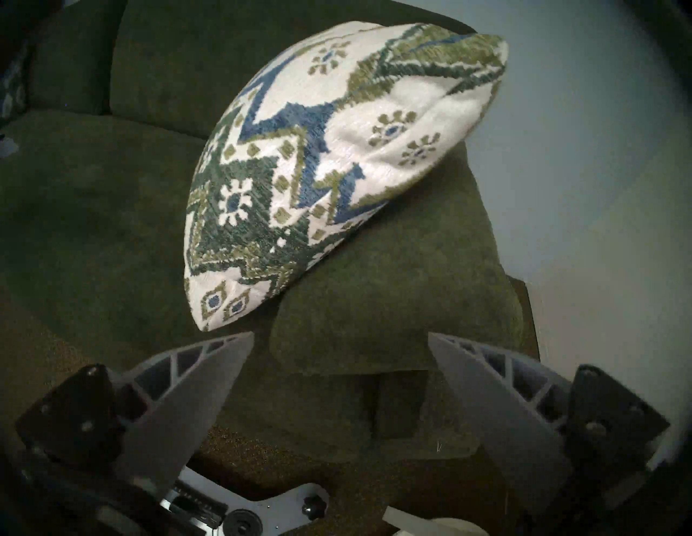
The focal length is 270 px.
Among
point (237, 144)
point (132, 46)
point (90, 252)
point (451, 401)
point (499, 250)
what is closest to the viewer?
point (237, 144)

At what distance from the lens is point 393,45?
179 millimetres

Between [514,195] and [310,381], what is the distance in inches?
45.29

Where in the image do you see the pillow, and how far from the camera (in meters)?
[337, 149], 0.215 meters

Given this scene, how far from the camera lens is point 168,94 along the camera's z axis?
0.607m

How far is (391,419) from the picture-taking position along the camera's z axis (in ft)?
1.115

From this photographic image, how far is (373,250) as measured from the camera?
29.8 cm

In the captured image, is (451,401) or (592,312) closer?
(451,401)

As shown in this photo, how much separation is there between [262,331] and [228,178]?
0.778 ft

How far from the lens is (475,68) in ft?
0.546

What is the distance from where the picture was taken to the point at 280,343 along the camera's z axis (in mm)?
314

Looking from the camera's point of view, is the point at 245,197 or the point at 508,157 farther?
the point at 508,157

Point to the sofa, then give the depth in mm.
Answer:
(93,206), 448 mm

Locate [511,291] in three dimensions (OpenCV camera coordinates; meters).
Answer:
(0.162, 0.024, 0.237)

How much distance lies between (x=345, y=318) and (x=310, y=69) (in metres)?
0.239

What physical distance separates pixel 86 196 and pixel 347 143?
0.593 m

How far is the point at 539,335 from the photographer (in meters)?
1.209

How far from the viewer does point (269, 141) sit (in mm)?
228

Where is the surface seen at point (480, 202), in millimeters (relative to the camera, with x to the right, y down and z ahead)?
(183, -84, 333)
